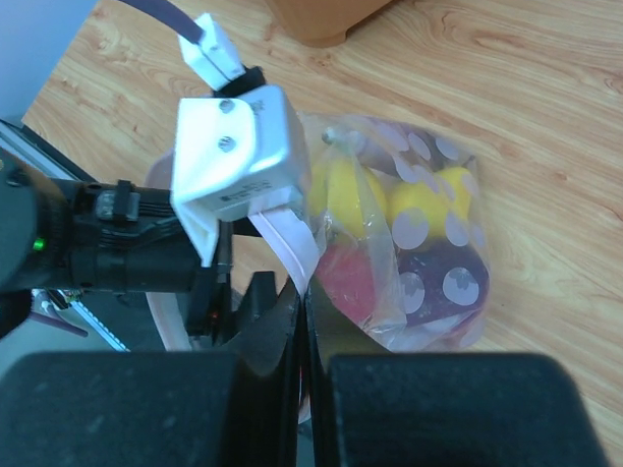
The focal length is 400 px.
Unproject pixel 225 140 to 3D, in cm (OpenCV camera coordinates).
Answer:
(-3.0, -3.2, 13.8)

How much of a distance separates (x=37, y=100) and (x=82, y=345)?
39.8 cm

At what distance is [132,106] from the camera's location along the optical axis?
53.7cm

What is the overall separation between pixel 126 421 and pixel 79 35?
747 millimetres

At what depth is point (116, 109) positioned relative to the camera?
1.788 feet

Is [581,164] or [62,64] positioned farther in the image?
[62,64]

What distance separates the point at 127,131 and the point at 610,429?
60.5 cm

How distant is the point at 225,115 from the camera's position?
0.143 m

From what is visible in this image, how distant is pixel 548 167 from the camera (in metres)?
0.358

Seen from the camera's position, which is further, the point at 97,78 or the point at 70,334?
the point at 97,78

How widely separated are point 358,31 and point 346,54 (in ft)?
0.102

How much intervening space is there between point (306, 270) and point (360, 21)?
0.410 meters

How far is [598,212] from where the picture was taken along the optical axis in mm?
338

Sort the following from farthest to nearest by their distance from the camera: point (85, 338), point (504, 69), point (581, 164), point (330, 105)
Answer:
point (85, 338) > point (330, 105) > point (504, 69) > point (581, 164)

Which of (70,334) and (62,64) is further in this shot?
(62,64)

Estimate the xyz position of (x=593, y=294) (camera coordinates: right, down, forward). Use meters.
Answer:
(0.235, 0.051, 0.326)

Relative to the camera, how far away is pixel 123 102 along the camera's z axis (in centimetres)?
54.4

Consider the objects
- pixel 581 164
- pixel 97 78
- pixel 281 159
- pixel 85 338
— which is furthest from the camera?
pixel 97 78

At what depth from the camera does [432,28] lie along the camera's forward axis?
422 mm

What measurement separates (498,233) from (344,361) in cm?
36.2

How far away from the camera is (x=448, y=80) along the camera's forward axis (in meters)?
0.404

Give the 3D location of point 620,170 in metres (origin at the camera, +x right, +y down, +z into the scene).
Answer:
(0.267, -0.054, 0.339)

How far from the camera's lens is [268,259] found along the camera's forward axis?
1.399ft
